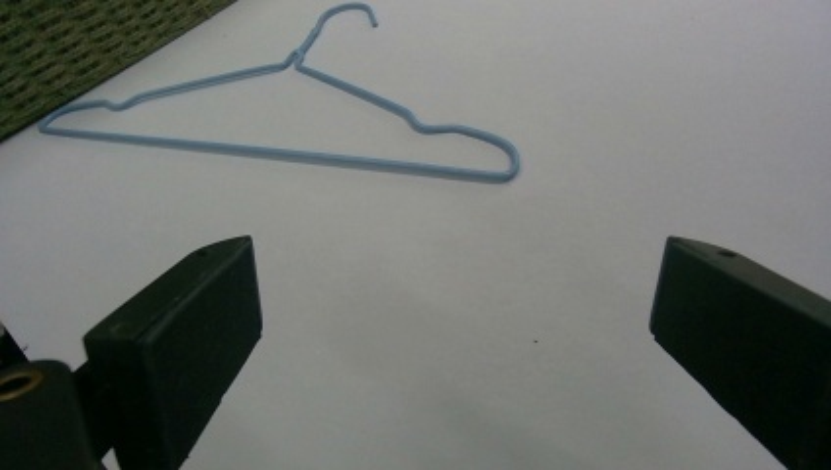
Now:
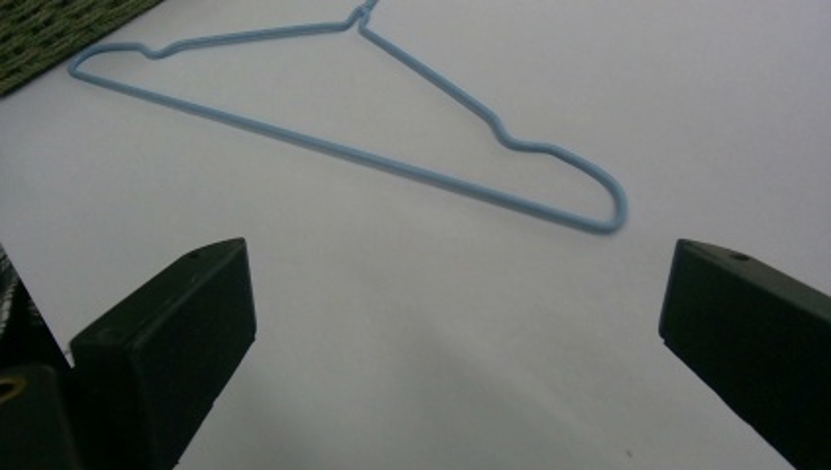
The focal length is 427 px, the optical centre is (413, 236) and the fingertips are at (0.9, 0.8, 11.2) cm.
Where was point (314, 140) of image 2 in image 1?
[257, 149]
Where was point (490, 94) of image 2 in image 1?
[405, 97]
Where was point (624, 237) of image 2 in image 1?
[519, 182]
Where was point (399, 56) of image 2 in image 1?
[329, 81]
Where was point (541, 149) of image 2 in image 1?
[448, 130]
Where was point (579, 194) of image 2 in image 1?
[481, 157]
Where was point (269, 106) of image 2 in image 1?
[219, 131]
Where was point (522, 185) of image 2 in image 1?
[433, 157]
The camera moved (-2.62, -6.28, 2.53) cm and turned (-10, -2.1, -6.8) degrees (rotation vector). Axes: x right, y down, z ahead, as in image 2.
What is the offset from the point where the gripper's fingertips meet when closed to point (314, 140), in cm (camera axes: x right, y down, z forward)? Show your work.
Match in image 1: (257, 149)
Lens distortion: small
Corrected for the turn = (257, 149) rotated by (10, 2.1, 6.8) degrees = (283, 51)
Shift in y = 51 - 140 = -89 px
Pixels from centre = 51 - 236 = -185 px
Depth = (focal length * move down - pixels from centre * move ahead) / shift = (427 * (-6.28) - (-185) * 2.53) / (-89) = (-2681.56 - (-468.05)) / (-89) = -2213.51 / (-89) = 24.9 cm
Right of the camera = (x - centre x) * depth / focal length = (314 - 413) * 24.9 / 427 = -5.8 cm
Down from the camera = (y - centre y) * depth / focal length = (140 - 236) * 24.9 / 427 = -5.6 cm
From the fingertips = (right, down, depth) - fingertips = (-5.8, -5.6, 24.9) - (0.9, 0.8, 11.2) = (-6.7, -6.4, 13.7) cm
Would the fingertips close on that exact spot? no
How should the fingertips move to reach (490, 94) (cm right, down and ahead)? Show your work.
Match in image 1: (405, 97)
Lens distortion: small
Corrected for the turn = (405, 97) rotated by (10, 2.1, 6.8) degrees = (443, 10)
Shift in y = 10 - 94 = -84 px
Pixels from centre = 10 - 236 = -226 px
Depth = (focal length * move down - pixels from centre * move ahead) / shift = (427 * (-6.28) - (-226) * 2.53) / (-84) = (-2681.56 - (-571.78)) / (-84) = -2109.78 / (-84) = 25.1 cm
Right of the camera = (x - centre x) * depth / focal length = (490 - 413) * 25.1 / 427 = 4.5 cm
Down from the camera = (y - centre y) * depth / focal length = (94 - 236) * 25.1 / 427 = -8.3 cm
From the fingertips = (right, down, depth) - fingertips = (4.5, -8.3, 25.1) - (0.9, 0.8, 11.2) = (3.6, -9.1, 13.9) cm
Would the fingertips close on that exact spot? no
